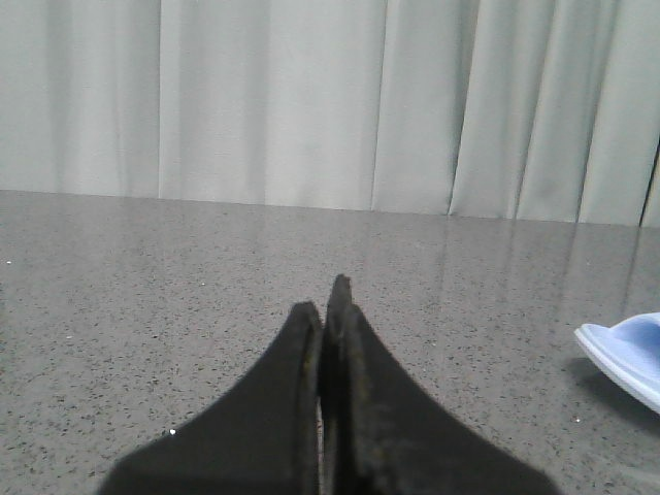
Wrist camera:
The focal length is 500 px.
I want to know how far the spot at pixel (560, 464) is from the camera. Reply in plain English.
The range from the camera to the spot at pixel (560, 464) is 25.7 centimetres.

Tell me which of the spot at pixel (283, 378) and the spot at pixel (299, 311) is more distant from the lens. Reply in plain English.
Checking the spot at pixel (283, 378) against the spot at pixel (299, 311), the farther from the camera turns out to be the spot at pixel (299, 311).

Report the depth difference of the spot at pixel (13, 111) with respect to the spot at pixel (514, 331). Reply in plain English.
Seen from the camera, the spot at pixel (13, 111) lies further off than the spot at pixel (514, 331) by about 30.9 centimetres.

